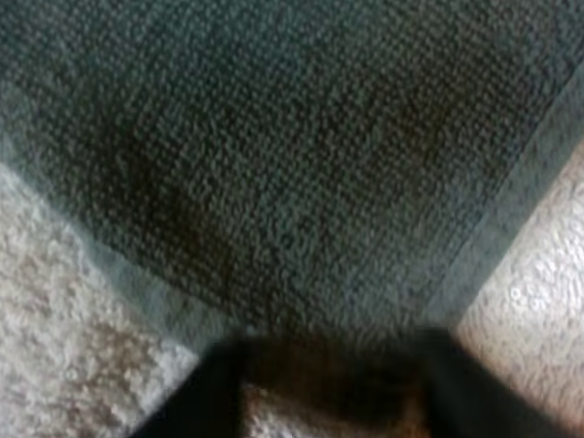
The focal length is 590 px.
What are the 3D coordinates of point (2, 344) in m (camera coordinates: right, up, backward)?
(-0.058, -0.025, -0.121)

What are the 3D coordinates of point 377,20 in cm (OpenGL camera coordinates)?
(1.4, 3.4, -10.2)

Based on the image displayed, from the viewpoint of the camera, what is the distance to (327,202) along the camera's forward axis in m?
0.104

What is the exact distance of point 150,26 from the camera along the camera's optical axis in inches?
3.98

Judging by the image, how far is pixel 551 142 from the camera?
0.343 ft

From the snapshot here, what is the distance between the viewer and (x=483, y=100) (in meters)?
0.104

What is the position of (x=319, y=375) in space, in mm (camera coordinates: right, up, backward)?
(5, -28, -106)

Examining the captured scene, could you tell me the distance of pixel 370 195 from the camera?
0.104 metres

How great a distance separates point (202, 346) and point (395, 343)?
1.35 inches

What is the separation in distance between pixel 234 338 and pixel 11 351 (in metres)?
0.049

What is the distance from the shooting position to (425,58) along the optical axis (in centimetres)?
10.2

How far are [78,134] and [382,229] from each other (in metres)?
0.054

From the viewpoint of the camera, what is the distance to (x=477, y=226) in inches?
4.13

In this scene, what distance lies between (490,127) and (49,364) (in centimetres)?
9.7

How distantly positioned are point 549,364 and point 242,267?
0.218ft

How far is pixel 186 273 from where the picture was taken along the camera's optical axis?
10.4cm

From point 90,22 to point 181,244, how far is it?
0.040 m

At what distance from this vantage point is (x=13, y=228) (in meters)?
0.119
